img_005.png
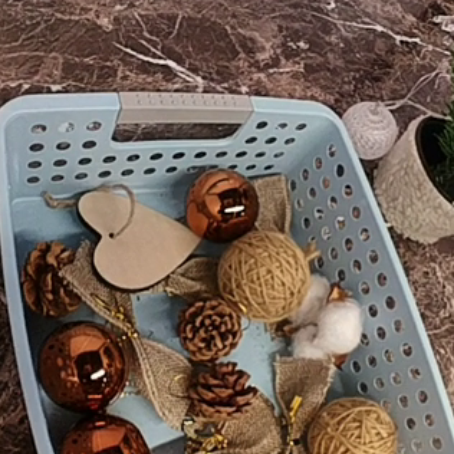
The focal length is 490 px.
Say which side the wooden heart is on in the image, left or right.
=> Left.
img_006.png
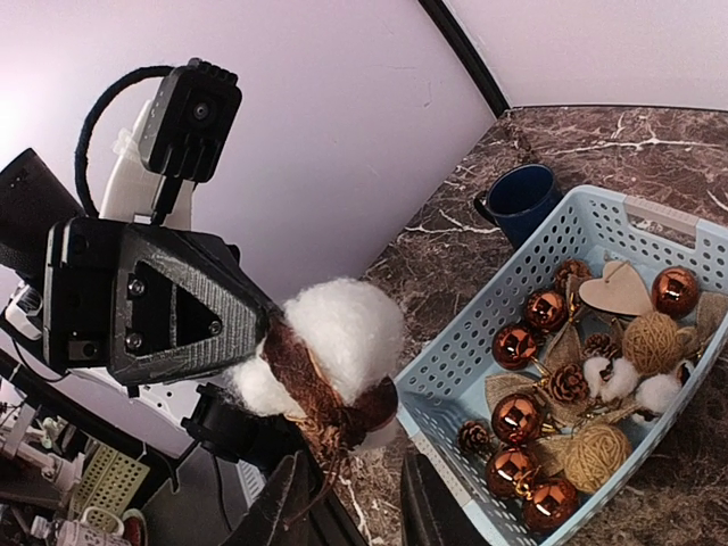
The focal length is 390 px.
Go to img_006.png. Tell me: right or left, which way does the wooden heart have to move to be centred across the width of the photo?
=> Left.
